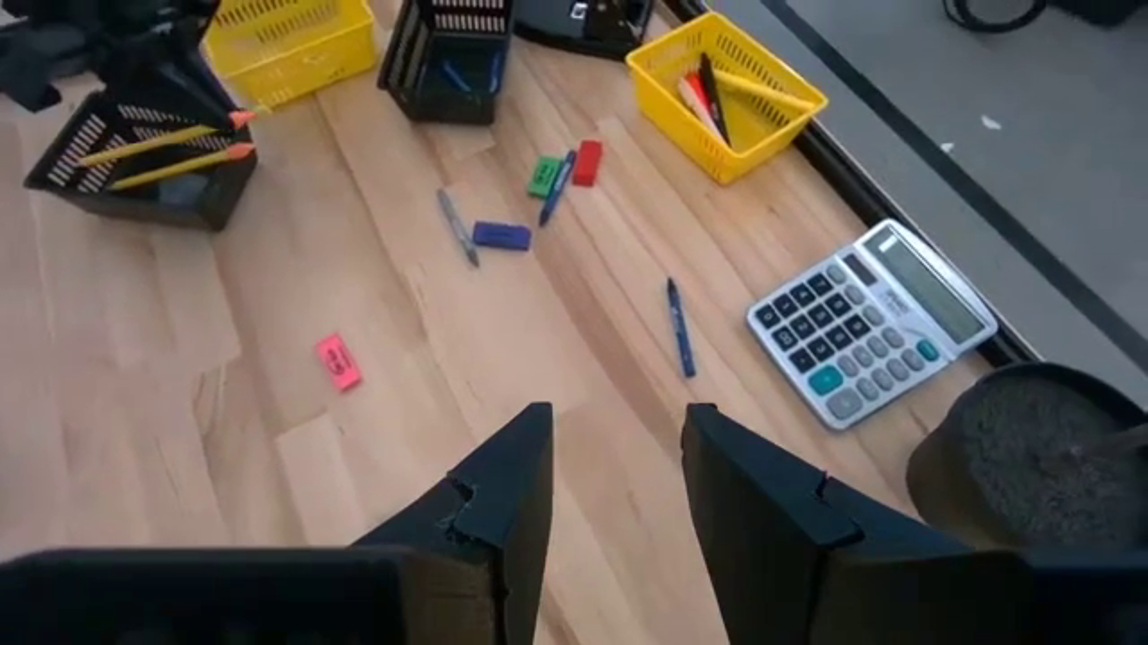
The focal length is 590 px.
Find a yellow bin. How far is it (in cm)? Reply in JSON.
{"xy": [711, 29], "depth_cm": 56.1}
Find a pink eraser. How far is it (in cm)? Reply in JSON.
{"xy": [332, 350], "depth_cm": 46.4}
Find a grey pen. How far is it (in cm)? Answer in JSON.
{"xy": [443, 197], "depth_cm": 53.2}
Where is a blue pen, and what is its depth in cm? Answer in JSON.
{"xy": [671, 287], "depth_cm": 48.7}
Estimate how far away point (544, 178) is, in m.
0.54
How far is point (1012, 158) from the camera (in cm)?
160.7
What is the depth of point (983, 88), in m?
1.72
